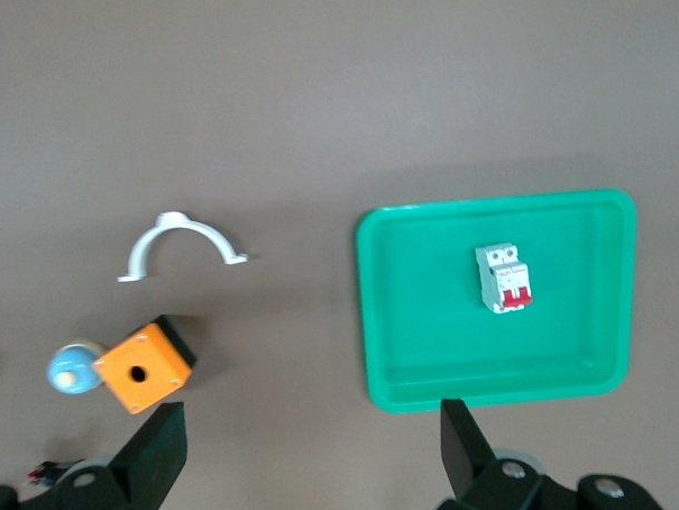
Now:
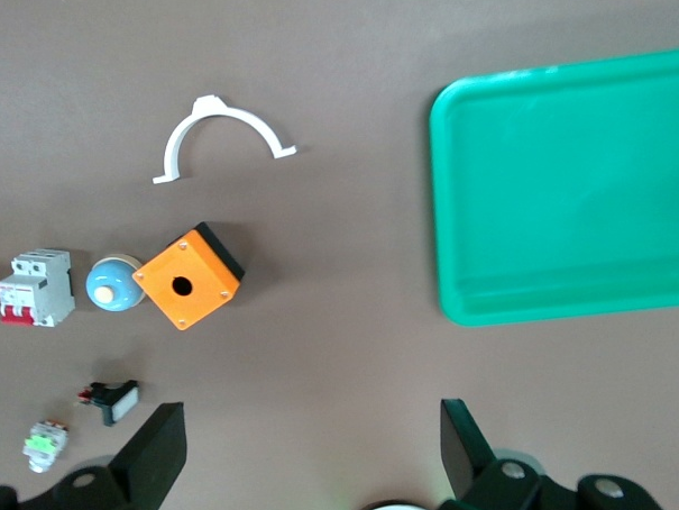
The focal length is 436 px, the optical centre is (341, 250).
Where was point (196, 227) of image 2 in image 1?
[156, 320]
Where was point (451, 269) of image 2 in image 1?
[378, 362]
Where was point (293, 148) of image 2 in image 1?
[244, 256]
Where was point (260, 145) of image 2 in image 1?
[216, 252]
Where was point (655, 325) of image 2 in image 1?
[559, 413]
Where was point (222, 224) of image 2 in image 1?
[180, 317]
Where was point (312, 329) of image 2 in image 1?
[256, 413]
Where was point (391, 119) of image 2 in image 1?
[327, 235]
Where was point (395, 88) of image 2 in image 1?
[330, 210]
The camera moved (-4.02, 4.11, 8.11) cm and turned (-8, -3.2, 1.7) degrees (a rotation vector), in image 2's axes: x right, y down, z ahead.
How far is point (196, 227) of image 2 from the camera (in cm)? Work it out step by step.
Same point in image 1: (156, 320)
Lens distortion: small
Corrected for the turn = (156, 320) rotated by (8, 3.2, -1.7) degrees = (187, 263)
Parallax in y = 263 − 227 = 36 px
Pixels from centre = 263 − 250 = 13 px
Depth = (focal length × move down − pixels from centre × move ahead) / parallax = (436 × 4.11 − 13 × 8.11) / 36 = (1791.96 − 105.43) / 36 = 1686.53 / 36 = 46.8 cm
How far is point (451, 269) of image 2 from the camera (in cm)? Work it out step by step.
Same point in image 1: (378, 362)
Lens distortion: small
Corrected for the turn = (378, 362) rotated by (8, 3.2, -1.7) degrees = (404, 298)
Parallax in x = 404 − 451 = -47 px
Pixels from centre = 404 − 341 = 63 px
Depth = (focal length × move right − pixels from centre × move ahead) / parallax = (436 × (-4.02) − 63 × 8.11) / (-47) = (-1752.72 − 510.93) / (-47) = -2263.65 / (-47) = 48.2 cm
